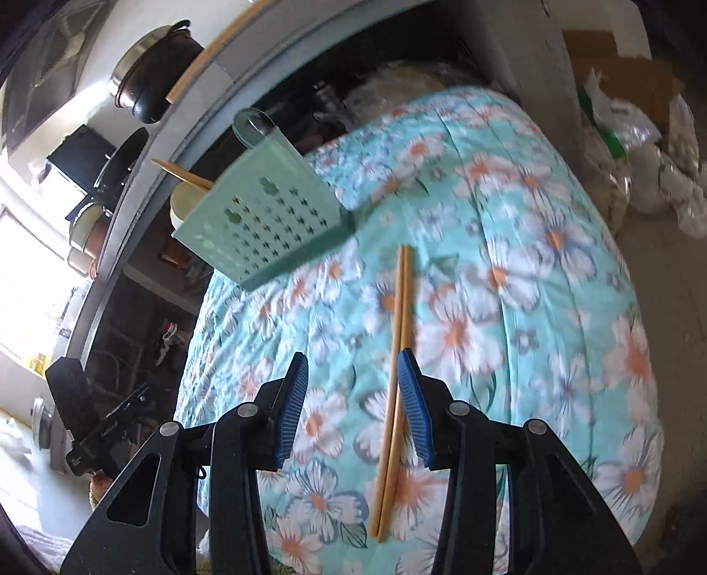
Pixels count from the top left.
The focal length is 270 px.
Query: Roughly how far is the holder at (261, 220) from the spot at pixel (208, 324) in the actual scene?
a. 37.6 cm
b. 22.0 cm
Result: b
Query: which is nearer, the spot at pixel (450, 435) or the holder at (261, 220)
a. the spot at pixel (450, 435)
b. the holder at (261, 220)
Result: a
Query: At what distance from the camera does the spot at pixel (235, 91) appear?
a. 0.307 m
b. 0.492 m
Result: a
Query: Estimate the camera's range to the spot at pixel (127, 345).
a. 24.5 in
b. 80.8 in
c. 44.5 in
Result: c
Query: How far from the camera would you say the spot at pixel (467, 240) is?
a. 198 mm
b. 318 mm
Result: a
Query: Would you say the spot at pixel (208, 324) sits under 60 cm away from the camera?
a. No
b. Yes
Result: b
